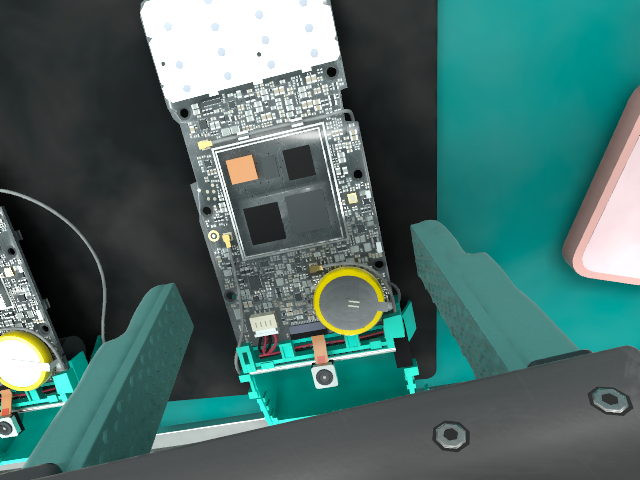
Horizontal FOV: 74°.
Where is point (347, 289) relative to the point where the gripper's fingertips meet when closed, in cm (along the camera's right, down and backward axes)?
(1.7, 0.4, 0.7)

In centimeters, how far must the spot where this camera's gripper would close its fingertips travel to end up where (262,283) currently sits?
1.3

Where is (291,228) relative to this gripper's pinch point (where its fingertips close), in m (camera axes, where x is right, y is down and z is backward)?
(-0.002, -0.017, 0.006)

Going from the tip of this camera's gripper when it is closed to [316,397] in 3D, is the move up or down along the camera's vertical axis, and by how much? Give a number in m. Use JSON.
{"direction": "down", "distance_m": 0.054}

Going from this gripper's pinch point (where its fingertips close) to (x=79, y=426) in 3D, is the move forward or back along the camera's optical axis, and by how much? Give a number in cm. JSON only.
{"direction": "back", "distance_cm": 6.0}

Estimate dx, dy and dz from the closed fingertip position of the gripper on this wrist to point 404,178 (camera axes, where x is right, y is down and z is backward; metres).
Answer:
(0.039, -0.036, -0.004)

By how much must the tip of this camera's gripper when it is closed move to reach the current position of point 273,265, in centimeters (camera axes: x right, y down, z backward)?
(-0.9, -0.4, 0.2)

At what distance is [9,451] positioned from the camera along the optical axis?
0.197 meters

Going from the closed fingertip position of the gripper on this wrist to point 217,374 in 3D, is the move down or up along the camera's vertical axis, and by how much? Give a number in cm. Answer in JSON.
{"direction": "down", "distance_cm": 5.0}

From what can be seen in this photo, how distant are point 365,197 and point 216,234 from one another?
5.3 cm

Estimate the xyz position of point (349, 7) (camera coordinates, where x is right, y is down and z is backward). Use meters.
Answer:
(0.009, -0.072, -0.132)

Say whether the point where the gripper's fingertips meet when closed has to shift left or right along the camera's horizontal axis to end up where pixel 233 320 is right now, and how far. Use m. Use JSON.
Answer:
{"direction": "left", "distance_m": 0.024}

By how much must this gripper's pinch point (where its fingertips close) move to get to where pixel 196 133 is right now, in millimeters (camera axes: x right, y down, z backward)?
(-33, -49, 11)

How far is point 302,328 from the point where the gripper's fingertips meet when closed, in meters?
0.019

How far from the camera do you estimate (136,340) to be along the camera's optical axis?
0.120 meters

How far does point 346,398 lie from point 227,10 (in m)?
0.149

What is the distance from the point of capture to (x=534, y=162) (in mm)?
153

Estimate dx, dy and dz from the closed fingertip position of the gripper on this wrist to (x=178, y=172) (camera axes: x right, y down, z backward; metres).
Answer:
(-0.045, -0.038, -0.006)

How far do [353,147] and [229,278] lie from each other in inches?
2.50

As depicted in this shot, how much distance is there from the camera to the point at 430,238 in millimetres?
133
